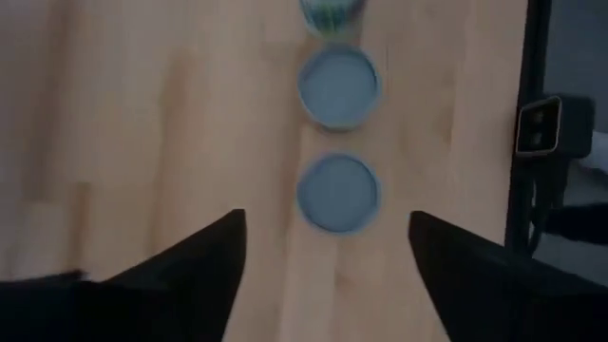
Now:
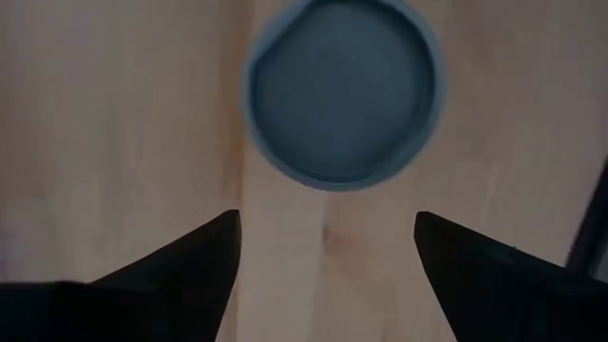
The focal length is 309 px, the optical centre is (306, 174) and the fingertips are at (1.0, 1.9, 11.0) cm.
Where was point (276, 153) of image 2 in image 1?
[309, 219]
